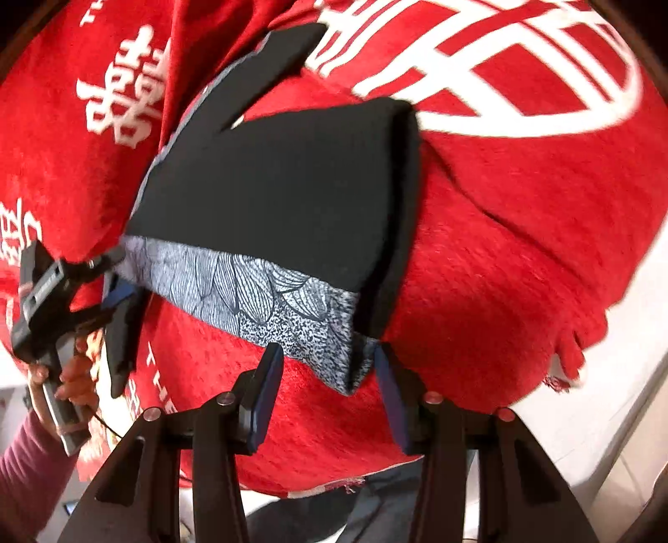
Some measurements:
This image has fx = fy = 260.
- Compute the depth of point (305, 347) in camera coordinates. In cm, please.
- 14.1 centimetres.
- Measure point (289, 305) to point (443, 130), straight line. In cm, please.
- 13.5 centimetres.
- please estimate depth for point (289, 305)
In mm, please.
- 140 millimetres.
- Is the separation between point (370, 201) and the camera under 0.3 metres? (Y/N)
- Y.
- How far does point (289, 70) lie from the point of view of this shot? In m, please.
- 0.179 metres.
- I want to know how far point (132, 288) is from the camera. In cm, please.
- 21.9 centimetres.
